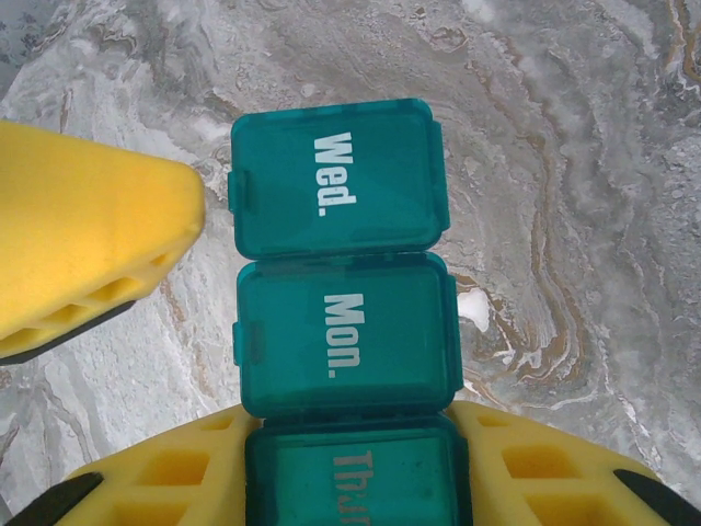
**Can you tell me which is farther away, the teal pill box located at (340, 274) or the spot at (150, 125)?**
The spot at (150, 125)

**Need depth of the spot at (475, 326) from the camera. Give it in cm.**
20.9cm

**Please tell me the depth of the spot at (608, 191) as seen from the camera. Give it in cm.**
19.9cm

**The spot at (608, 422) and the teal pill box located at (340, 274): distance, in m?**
0.163m

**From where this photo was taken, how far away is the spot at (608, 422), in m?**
0.179m

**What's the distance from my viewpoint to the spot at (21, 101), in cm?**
43.1cm

